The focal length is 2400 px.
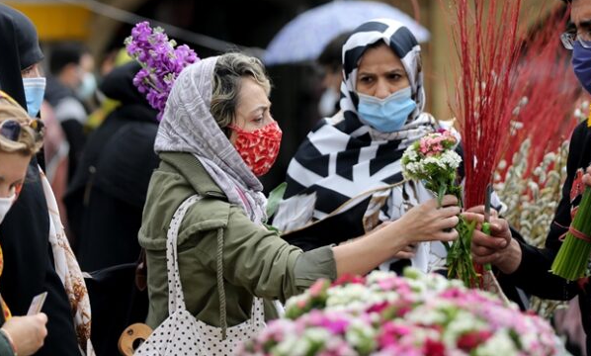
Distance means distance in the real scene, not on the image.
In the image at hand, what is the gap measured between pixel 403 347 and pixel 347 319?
19cm

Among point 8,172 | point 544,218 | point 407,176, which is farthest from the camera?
point 544,218

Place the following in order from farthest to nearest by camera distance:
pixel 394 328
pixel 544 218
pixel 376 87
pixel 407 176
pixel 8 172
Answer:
pixel 544 218 > pixel 376 87 > pixel 407 176 > pixel 8 172 > pixel 394 328

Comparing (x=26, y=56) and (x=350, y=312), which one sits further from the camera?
(x=26, y=56)

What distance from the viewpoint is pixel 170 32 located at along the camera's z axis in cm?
2690

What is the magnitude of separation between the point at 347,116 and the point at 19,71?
1802mm

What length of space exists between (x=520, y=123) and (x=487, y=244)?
102 inches

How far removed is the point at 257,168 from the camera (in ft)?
21.7

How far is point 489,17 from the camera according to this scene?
22.6 ft

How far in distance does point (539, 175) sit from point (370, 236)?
328cm

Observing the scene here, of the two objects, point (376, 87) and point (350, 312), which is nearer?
point (350, 312)

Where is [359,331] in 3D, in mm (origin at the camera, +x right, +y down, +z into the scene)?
(110, 265, 4145)

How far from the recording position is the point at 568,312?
1143 cm

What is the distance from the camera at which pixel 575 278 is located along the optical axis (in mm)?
6262

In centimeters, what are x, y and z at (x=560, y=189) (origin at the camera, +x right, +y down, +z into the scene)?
(102, 4, 922)

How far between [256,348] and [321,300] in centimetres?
30

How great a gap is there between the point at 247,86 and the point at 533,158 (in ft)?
10.5

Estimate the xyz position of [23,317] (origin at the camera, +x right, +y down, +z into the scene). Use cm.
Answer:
(-62, 32, 546)

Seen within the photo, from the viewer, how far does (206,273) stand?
20.2 ft

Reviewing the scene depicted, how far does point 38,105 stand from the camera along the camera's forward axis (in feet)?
23.0

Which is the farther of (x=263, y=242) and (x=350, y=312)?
(x=263, y=242)

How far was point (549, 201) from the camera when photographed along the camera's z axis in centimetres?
922

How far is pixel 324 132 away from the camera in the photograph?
27.0ft
